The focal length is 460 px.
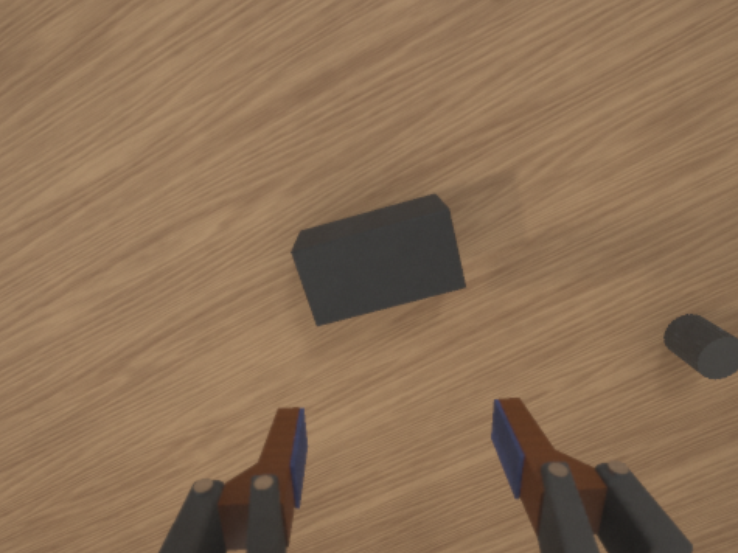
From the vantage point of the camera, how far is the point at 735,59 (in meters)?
0.200

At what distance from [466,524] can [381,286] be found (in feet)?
0.605

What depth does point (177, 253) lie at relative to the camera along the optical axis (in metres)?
0.222

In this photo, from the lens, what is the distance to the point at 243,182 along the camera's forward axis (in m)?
0.211

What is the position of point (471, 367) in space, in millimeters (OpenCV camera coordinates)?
(55, 49, 248)

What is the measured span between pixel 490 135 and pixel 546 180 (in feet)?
0.113

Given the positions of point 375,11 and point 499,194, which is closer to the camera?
point 375,11

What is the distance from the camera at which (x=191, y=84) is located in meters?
0.196

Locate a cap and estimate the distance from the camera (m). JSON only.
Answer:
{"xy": [704, 347], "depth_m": 0.219}

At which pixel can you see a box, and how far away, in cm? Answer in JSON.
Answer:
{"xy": [378, 260], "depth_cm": 18.8}

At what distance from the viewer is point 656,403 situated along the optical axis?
0.259m

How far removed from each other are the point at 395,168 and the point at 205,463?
0.197 meters

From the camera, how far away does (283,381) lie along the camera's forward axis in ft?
0.813

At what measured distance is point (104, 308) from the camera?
0.230 m

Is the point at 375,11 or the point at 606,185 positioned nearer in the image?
the point at 375,11

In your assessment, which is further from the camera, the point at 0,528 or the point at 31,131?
the point at 0,528

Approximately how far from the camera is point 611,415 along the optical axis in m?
0.261

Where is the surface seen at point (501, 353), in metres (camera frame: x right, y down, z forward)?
(0.070, 0.041, 0.246)

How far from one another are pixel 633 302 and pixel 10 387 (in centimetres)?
32.9
